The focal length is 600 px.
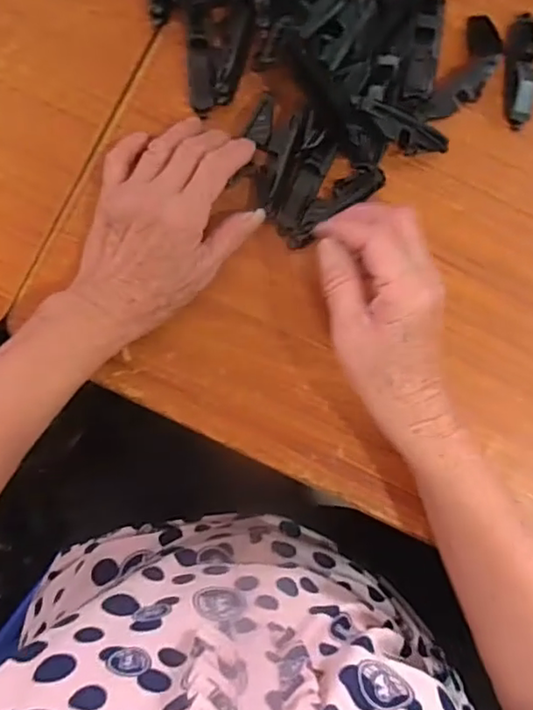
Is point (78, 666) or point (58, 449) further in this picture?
point (58, 449)

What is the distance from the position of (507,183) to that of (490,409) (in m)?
0.161

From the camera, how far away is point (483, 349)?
1.370 feet

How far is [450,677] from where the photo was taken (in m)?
0.476

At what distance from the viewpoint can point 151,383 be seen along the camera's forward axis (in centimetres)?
41.1

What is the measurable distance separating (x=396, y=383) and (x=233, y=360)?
0.400 ft

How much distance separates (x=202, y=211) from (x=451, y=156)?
7.32 inches

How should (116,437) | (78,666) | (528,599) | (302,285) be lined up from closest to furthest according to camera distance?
1. (78,666)
2. (528,599)
3. (302,285)
4. (116,437)

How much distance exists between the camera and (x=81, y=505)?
725 mm

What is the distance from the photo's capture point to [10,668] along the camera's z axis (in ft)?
0.956

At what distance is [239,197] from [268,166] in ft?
0.096

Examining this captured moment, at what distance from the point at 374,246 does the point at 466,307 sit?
12.2cm

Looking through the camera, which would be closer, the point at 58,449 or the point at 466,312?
the point at 466,312

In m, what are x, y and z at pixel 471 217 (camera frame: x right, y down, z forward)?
(0.146, -0.098, 0.422)

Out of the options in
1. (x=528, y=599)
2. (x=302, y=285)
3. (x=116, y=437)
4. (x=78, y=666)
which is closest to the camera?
(x=78, y=666)

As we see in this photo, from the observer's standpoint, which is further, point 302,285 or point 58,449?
point 58,449

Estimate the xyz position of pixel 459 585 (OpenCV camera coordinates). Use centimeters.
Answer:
(12.0, 14.1, 37.5)

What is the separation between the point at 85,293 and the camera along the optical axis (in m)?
0.370

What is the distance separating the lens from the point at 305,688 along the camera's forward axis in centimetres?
27.4

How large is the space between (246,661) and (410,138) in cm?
32.8

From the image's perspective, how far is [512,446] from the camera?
1.366ft

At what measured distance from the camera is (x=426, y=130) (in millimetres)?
404

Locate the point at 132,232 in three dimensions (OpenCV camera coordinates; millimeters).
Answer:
(-82, -76, 371)
